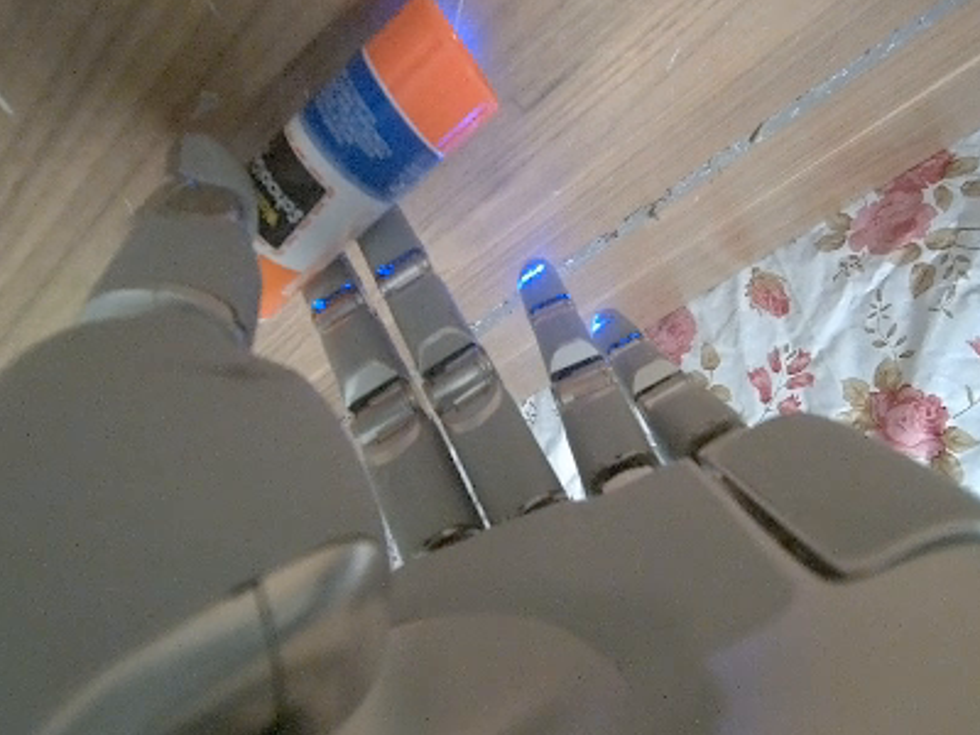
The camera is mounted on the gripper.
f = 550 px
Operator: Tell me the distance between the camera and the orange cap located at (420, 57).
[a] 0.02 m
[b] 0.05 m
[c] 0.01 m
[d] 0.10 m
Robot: [d]
